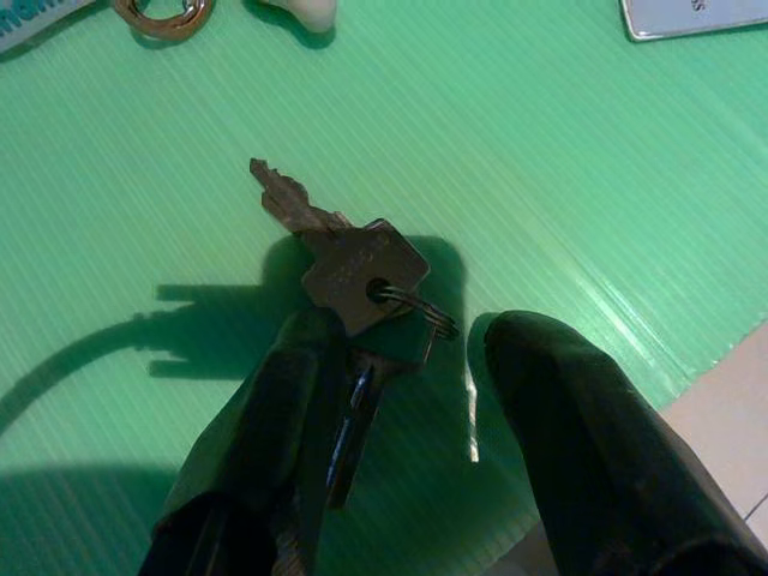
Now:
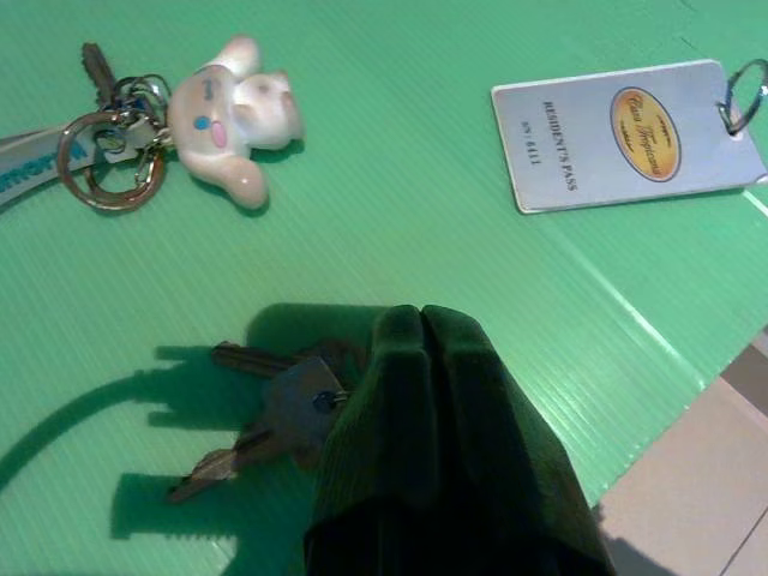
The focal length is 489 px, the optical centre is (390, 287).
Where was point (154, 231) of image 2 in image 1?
[206, 65]
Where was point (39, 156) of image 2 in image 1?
out of view
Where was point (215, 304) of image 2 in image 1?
[280, 145]
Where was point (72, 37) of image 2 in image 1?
out of view
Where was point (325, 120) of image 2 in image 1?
out of view
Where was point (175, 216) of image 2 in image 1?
[230, 49]
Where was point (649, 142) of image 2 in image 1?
out of view
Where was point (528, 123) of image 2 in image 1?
out of view
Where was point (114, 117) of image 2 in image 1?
out of view
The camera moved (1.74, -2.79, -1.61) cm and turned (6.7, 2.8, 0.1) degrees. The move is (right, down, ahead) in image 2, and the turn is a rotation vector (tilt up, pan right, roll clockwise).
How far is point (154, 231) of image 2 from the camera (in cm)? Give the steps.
In image 1: (206, 65)
Lens distortion: small
With the camera's turn undone = (206, 65) rotated by (-6.7, -2.8, -0.1) degrees = (187, 128)
Shift in y = 128 - 231 = -103 px
Pixels from centre = 128 - 287 = -159 px
Depth = (focal length · move down - pixels from centre · move ahead) / shift = (489 · (-2.79) - (-159) · (-1.61)) / (-103) = (-1364.31 - 255.99) / (-103) = -1620.3 / (-103) = 15.7 cm
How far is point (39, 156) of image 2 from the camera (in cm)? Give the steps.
In image 1: out of view, so can't triangulate
Depth by eye ≈ 14.7 cm
